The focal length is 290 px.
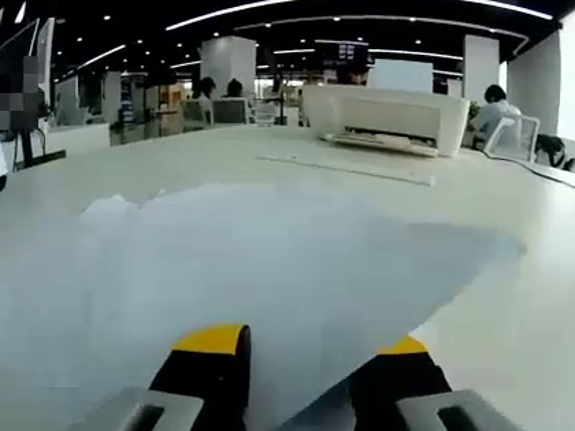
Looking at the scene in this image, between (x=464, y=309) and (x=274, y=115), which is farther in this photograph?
(x=274, y=115)

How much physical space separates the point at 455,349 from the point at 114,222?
27.3 cm

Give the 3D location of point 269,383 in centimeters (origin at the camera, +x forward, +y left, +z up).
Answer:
(9.9, 0.8, -6.6)

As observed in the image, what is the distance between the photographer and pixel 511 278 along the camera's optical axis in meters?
0.157

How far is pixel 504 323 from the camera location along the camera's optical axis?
0.118m

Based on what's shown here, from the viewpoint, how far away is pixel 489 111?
6.936ft

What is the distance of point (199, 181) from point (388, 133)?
1.735 feet

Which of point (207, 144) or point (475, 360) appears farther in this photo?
point (207, 144)

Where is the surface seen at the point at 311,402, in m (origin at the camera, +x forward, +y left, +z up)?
(0.091, -0.008, -0.070)

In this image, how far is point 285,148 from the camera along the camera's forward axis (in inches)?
23.96

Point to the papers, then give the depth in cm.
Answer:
(258, 275), 17.0 cm

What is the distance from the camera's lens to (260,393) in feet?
0.309

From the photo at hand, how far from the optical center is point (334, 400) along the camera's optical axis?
0.300ft

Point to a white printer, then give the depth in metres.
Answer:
(388, 119), 0.666 metres

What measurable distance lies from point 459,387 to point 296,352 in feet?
0.240

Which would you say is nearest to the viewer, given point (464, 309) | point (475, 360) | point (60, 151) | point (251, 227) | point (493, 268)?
point (475, 360)

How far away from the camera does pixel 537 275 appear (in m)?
0.153

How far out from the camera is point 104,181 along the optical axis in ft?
1.175

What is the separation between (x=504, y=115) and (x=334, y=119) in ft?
7.361
